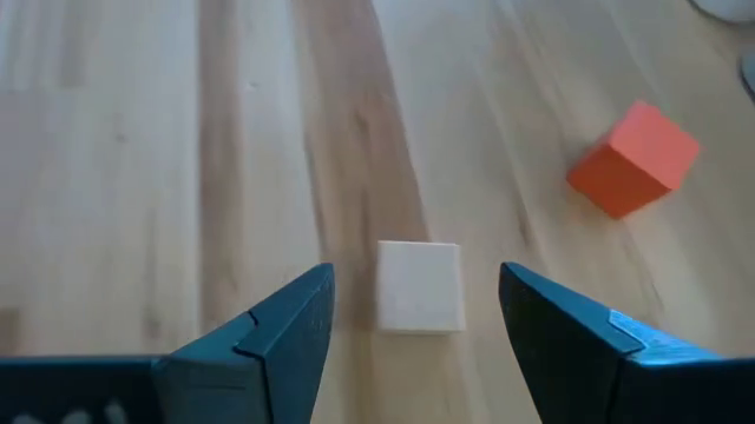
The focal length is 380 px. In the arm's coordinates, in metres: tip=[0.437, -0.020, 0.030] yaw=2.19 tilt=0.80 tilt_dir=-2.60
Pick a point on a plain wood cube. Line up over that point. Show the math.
Plain wood cube: pixel (418, 284)
Where the gripper would land: (410, 296)
Offset right in the picture ≈ 0.002 m
Offset up in the picture ≈ 0.005 m
Picture right, in the arm's axes = (cos(yaw), sin(yaw)) = (cos(2.19), sin(2.19)) = (-0.580, 0.814)
Picture up, in the arm's axes = (-sin(yaw), cos(yaw)) = (-0.814, -0.580)
Move = offset right × picture right + offset up × picture up = 0.002 × (-0.580, 0.814) + 0.005 × (-0.814, -0.580) = (-0.005, -0.001) m
Target = tip + move = (0.437, -0.020) + (-0.005, -0.001) = (0.432, -0.021) m
Distance to move = √((-0.005)² + (-0.001)²) = 0.005 m
Lined up before the move (within 0.02 m)? 0.005 < 0.02, so yes
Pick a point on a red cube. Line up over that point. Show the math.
Red cube: pixel (634, 158)
Where the gripper would land: (410, 296)
Offset right in the picture ≈ 0.083 m
Offset up in the picture ≈ 0.050 m
Picture right, in the arm's axes = (cos(yaw), sin(yaw)) = (cos(2.19), sin(2.19)) = (-0.580, 0.814)
Picture up, in the arm's axes = (-sin(yaw), cos(yaw)) = (-0.814, -0.580)
Move = offset right × picture right + offset up × picture up = 0.083 × (-0.580, 0.814) + 0.050 × (-0.814, -0.580) = (-0.089, 0.039) m
Target = tip + move = (0.437, -0.020) + (-0.089, 0.039) = (0.348, 0.019) m
Distance to move = √((-0.089)² + 0.039²) = 0.097 m
Lined up before the move (within 0.02 m)? 0.097 ≥ 0.02, so no
